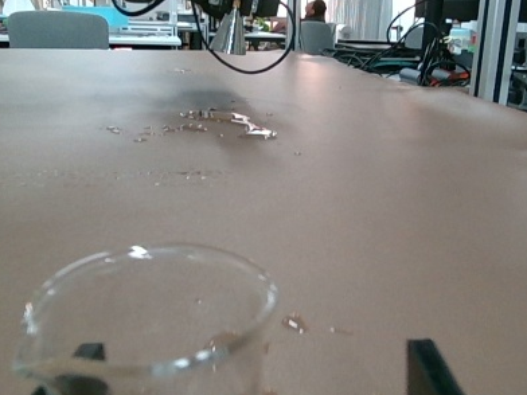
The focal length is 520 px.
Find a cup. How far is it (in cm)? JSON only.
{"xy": [176, 313], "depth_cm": 21.6}
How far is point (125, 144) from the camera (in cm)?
48.4
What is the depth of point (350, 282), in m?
0.249
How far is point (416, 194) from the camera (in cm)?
37.5
